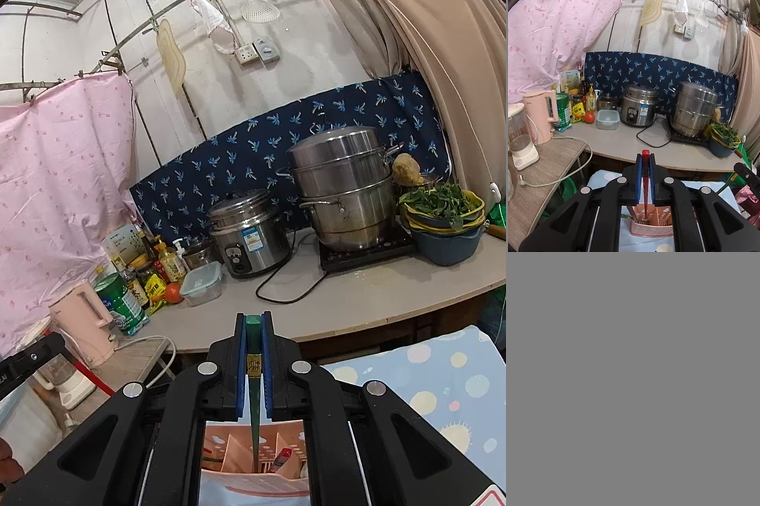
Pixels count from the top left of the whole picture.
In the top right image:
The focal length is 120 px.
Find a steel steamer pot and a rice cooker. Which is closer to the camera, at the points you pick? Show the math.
Steel steamer pot: pixel (693, 108), depth ≈ 63.6 cm
Rice cooker: pixel (638, 105), depth ≈ 73.2 cm
Comparison: 63.6 < 73.2
Answer: steel steamer pot
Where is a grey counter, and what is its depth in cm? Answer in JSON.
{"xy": [625, 143], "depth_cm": 63.3}
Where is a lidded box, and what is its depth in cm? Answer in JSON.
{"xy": [607, 119], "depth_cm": 70.6}
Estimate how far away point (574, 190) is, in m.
0.484
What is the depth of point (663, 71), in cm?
89.0
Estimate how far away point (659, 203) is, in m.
0.062
